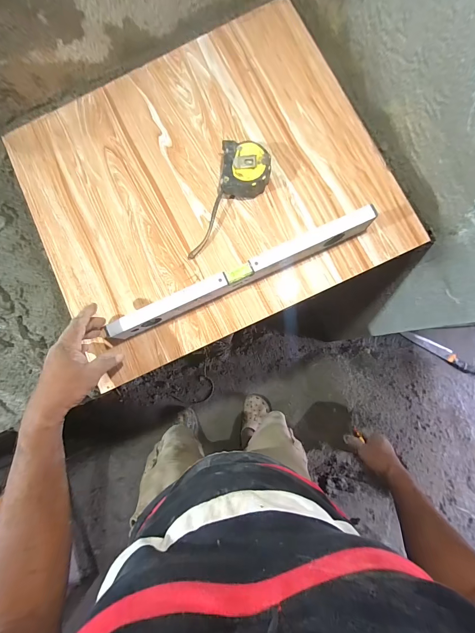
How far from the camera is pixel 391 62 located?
416 millimetres

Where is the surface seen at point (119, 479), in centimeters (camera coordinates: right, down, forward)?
(-58.4, 80.6, 132.5)

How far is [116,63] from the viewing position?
21.30 inches

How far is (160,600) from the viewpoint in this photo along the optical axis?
18.5cm

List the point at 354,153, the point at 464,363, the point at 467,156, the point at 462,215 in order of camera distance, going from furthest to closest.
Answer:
the point at 464,363 → the point at 354,153 → the point at 462,215 → the point at 467,156

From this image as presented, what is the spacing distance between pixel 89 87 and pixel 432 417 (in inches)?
64.64

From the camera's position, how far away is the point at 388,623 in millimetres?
165

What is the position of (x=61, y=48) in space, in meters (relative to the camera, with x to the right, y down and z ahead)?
(-0.302, -0.457, 0.483)

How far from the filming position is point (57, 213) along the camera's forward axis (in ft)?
1.673

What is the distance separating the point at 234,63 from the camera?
533 mm

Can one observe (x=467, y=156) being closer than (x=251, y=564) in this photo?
No

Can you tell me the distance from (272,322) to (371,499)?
3.036 feet

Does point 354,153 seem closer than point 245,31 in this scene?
Yes

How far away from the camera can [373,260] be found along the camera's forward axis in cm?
46.4

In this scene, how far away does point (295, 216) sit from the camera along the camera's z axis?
0.476 meters

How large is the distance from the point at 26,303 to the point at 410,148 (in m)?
0.706

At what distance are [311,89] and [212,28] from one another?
0.766ft

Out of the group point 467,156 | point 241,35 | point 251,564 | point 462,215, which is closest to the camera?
point 251,564

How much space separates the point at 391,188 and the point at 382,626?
53.5 cm

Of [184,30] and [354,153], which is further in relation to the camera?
[184,30]

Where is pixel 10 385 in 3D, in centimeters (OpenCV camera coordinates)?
(-42.5, 13.0, 50.5)

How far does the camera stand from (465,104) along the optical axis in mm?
346

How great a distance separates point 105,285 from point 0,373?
0.868 feet
